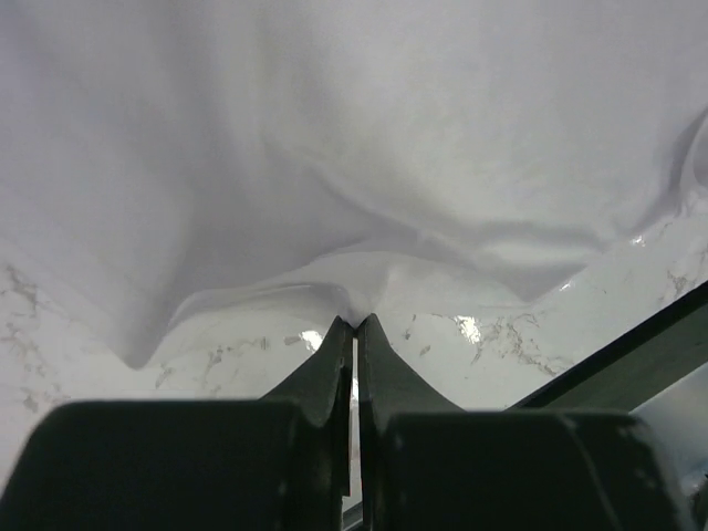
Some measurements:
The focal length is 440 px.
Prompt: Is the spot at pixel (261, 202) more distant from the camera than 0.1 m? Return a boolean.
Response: true

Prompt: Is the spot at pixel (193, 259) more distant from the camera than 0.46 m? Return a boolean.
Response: false

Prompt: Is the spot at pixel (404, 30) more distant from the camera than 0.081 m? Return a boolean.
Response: true

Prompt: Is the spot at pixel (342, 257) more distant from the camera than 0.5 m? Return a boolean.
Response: false

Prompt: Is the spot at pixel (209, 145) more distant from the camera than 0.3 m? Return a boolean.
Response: false

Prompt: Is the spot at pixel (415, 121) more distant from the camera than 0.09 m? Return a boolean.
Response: true

